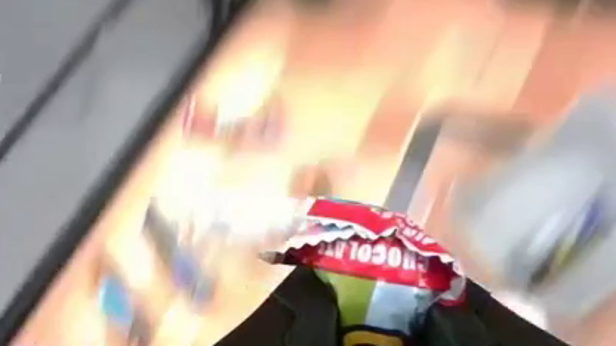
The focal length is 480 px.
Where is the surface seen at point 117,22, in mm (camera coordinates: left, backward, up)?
(830, -2066, 655)

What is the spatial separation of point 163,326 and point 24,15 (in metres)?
2.270

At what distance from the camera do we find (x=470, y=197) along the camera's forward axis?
0.507 meters

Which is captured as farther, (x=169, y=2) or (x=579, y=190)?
(x=169, y=2)

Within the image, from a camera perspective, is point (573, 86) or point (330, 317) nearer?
point (330, 317)

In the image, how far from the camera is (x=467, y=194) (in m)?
0.511

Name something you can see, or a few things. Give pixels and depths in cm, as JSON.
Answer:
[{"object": "granola bar", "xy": [367, 256], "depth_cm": 7.6}]

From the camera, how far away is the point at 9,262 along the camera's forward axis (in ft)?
5.111

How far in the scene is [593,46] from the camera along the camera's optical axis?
1.886 feet

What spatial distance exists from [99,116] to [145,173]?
54.15 inches

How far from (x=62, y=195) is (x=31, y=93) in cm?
57.3

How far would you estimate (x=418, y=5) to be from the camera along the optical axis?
2.141 feet

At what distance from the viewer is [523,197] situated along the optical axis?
1.617ft

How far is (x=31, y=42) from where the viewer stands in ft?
6.902

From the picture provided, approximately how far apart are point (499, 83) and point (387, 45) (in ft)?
0.491

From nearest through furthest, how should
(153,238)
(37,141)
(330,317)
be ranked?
1. (330,317)
2. (153,238)
3. (37,141)

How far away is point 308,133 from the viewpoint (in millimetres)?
582

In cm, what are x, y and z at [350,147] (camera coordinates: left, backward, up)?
(-4.9, -56.3, 3.0)
